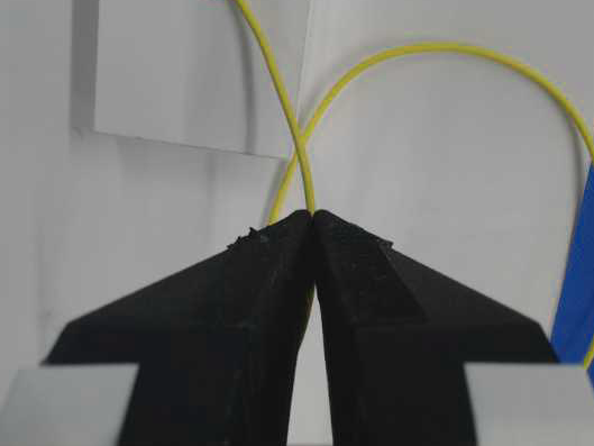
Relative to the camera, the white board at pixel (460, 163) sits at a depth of 21.9 centimetres.
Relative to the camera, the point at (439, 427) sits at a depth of 6.4 centimetres.
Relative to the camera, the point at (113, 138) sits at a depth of 21.8 centimetres.
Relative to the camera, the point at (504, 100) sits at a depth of 21.3 centimetres.
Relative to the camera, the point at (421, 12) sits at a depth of 20.6 centimetres.
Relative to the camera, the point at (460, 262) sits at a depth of 22.9 centimetres.
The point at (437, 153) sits 21.8 centimetres from the camera.
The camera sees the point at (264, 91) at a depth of 19.2 centimetres.
